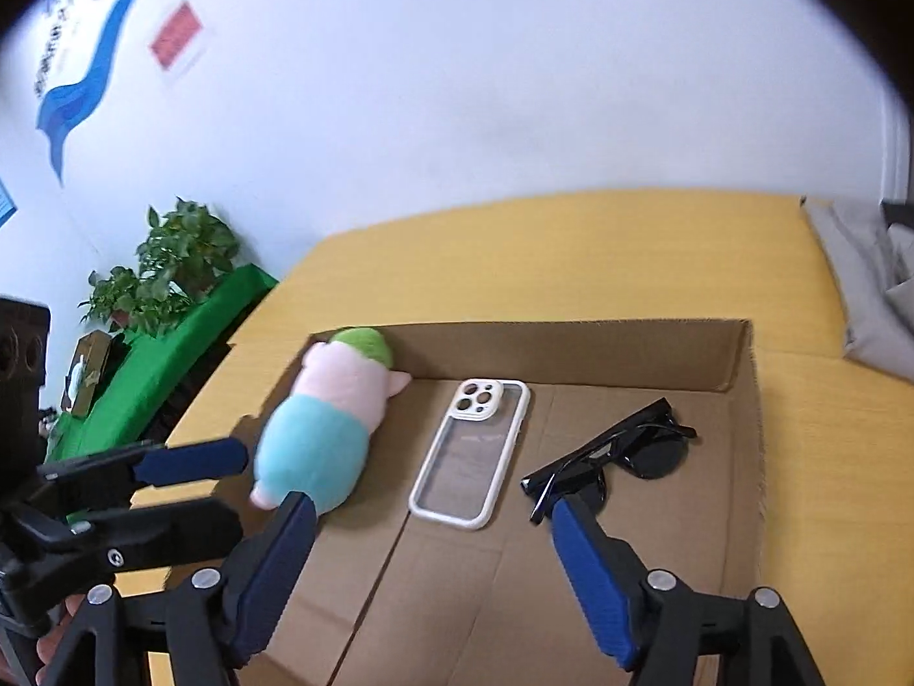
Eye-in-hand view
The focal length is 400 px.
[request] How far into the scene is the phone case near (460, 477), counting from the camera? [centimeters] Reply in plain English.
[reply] The phone case near (460, 477) lies at roughly 34.6 centimeters from the camera.
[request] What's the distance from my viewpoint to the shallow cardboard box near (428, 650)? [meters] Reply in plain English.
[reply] Seen from the camera, the shallow cardboard box near (428, 650) lies at a depth of 0.255 meters.
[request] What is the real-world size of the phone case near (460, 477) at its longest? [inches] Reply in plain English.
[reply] The estimate for the length of the phone case near (460, 477) is 5.5 inches.
